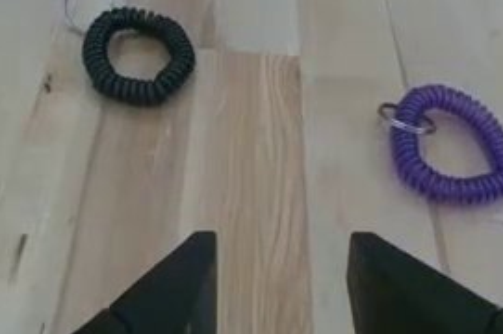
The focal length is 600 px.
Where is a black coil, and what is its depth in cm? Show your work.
Position in the image: (130, 89)
Opposite edges: (83, 42), (190, 72)
Size in pixels = √((190 - 83)² + (72 - 42)²) = 111 px
Physical size ≈ 4.6 cm
Depth = focal length × physical size / size in pixels = 600 × 4.6 / 111 = 24.9 cm
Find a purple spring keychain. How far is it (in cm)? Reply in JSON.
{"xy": [477, 190], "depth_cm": 21.1}
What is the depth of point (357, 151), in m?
0.23
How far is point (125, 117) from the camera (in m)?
0.23
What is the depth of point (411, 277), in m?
0.09
